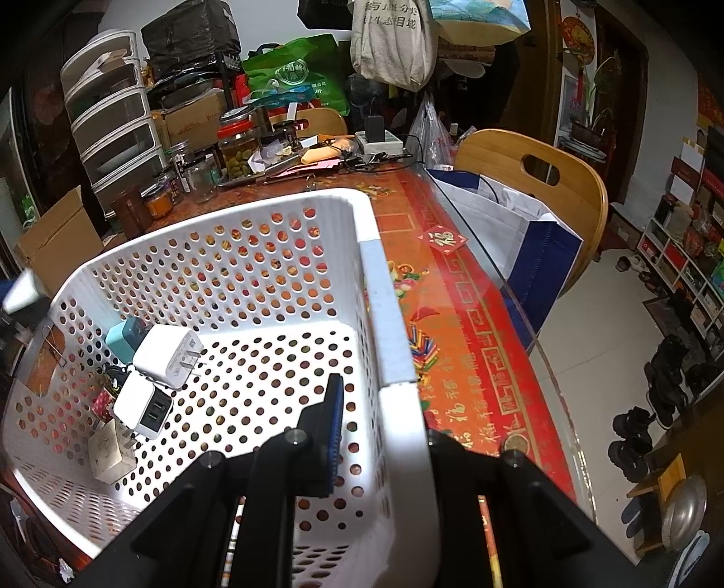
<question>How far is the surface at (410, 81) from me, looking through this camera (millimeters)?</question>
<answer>639 mm</answer>
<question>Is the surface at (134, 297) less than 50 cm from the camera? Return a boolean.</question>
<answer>True</answer>
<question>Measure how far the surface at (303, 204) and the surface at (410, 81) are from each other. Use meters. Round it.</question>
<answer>0.80 m</answer>
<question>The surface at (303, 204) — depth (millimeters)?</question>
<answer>193 mm</answer>
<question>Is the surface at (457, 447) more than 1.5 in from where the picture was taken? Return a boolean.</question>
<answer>True</answer>
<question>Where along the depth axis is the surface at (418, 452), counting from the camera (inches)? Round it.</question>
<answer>3 in</answer>
